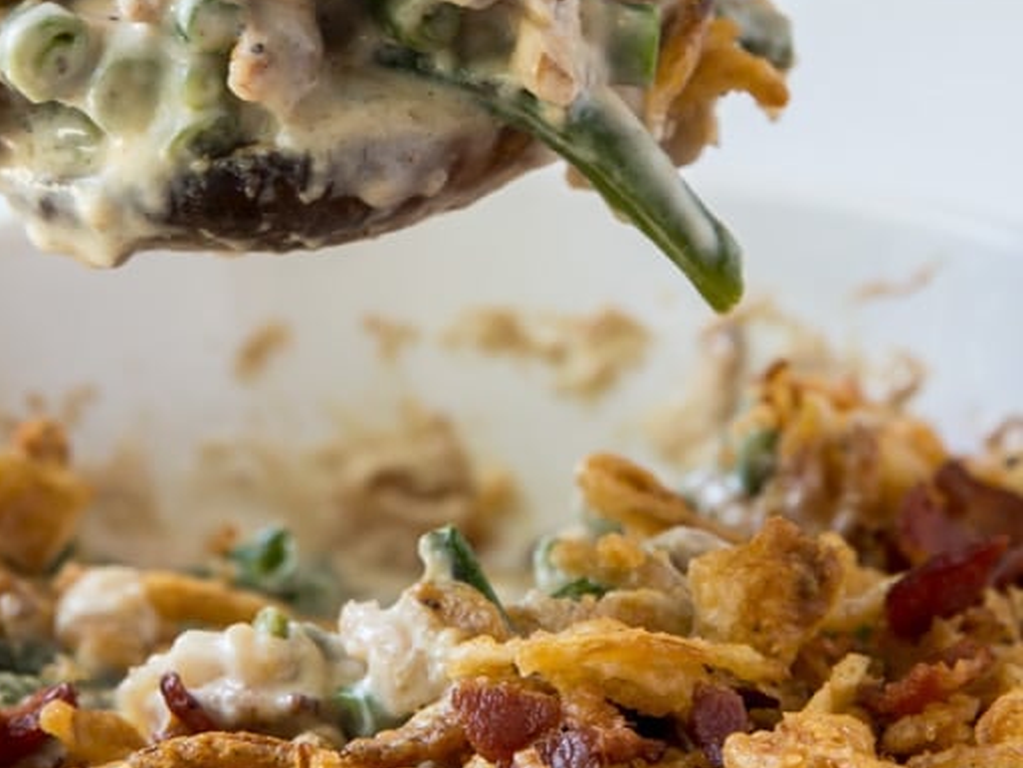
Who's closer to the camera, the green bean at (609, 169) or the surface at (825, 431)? green bean at (609, 169)
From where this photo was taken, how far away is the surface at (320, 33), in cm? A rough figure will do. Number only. 33
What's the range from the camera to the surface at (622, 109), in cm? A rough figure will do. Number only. 34
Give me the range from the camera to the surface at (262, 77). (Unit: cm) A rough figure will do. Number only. 32
